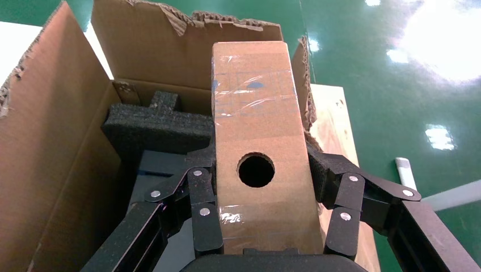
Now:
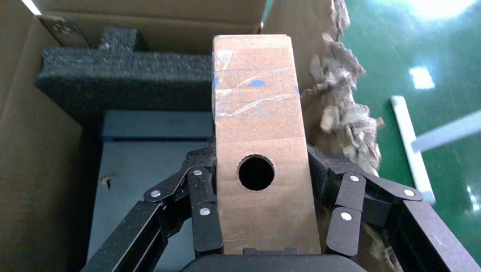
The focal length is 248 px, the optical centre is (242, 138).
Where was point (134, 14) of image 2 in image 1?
[177, 84]
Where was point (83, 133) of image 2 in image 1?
[122, 165]
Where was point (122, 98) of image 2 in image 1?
[159, 143]
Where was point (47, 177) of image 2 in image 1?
[94, 197]
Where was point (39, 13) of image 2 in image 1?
[113, 78]
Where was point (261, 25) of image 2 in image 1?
hidden
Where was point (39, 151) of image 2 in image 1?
[93, 176]
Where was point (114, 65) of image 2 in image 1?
[158, 120]
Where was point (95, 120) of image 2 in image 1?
[134, 156]
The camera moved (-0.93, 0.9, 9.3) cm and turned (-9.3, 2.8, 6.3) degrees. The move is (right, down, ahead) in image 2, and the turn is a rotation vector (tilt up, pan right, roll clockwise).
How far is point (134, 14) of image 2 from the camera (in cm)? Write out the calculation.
In image 1: (177, 84)
Lens distortion: small
Without the rotation = (177, 84) rotated by (9.3, -2.8, -6.3) degrees = (152, 48)
Parallax in y = 48 - 14 = 34 px
Pixels from centre = 48 - 138 = -90 px
Depth = (focal length * move down - pixels from centre * move ahead) / parallax = (248 * 0.9 - (-90) * 9.3) / 34 = (223.2 - (-837)) / 34 = 1060.2 / 34 = 31.2 cm
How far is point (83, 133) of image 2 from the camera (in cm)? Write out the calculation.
In image 1: (122, 165)
Lens distortion: small
Without the rotation = (122, 165) rotated by (9.3, -2.8, -6.3) degrees = (109, 139)
Parallax in x = 109 - 83 = 26 px
Pixels from centre = 109 - 242 = -133 px
Depth = (focal length * move right - pixels from centre * move ahead) / parallax = (248 * (-0.93) - (-133) * 9.3) / 26 = (-230.64 - (-1236.9)) / 26 = 1006.26 / 26 = 38.7 cm
